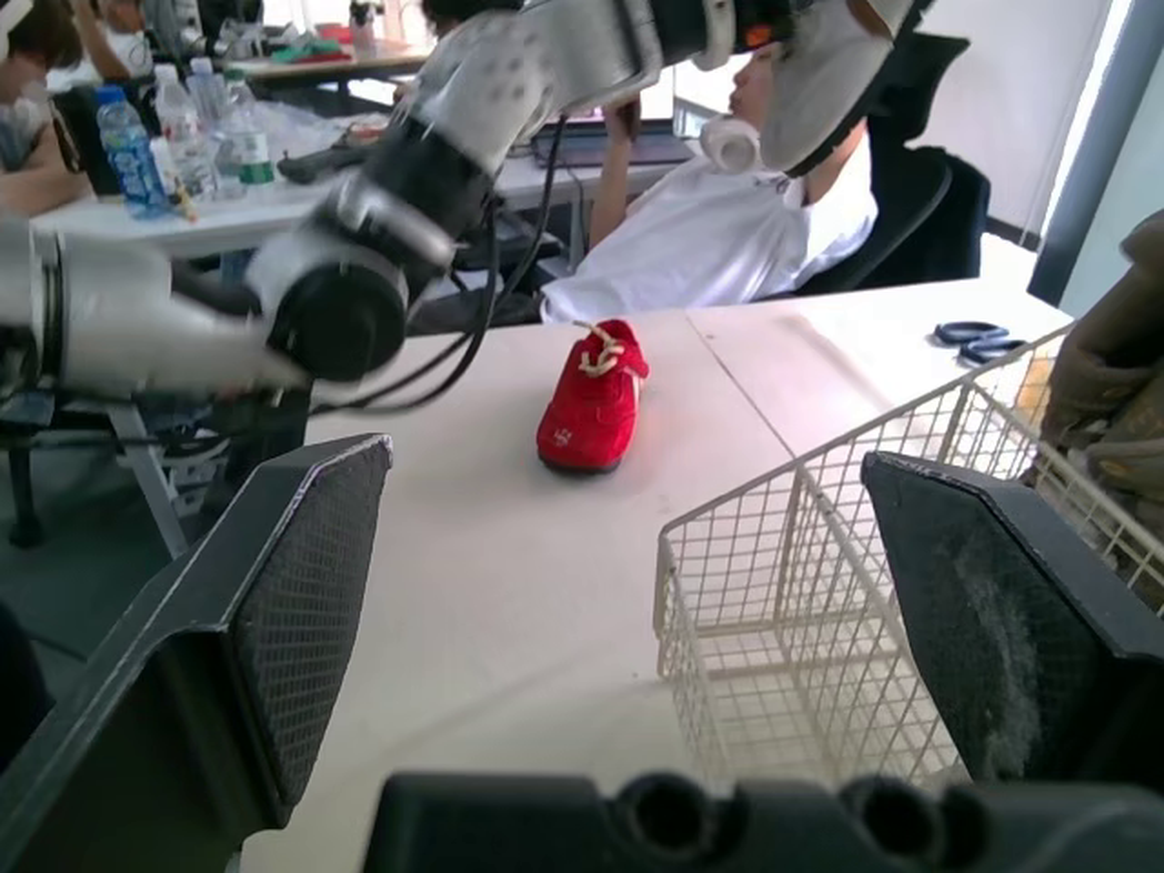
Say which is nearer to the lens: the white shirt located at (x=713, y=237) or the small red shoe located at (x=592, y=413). small red shoe
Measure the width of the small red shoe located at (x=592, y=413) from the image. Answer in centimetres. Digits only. 6.7
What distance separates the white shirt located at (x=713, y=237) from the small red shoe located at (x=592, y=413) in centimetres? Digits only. 60.6
